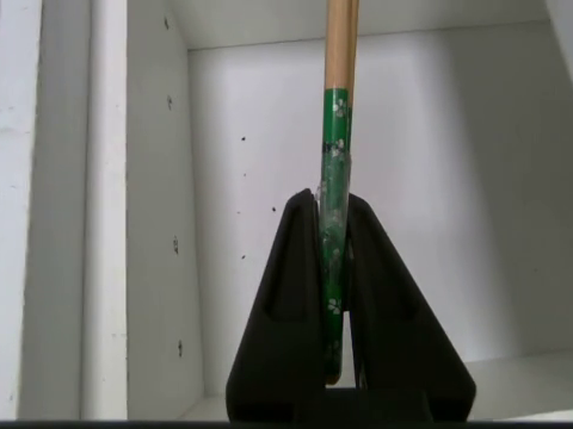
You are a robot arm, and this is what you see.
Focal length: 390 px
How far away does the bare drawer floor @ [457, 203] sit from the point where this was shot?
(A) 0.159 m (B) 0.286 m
B
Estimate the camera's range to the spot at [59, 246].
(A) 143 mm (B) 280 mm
A
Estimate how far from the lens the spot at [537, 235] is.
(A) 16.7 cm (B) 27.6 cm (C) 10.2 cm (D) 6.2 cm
B
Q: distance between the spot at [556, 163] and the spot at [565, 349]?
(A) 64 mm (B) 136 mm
B
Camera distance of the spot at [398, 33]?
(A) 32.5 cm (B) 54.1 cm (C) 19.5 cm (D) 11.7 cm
A
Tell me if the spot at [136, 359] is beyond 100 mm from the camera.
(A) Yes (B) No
A
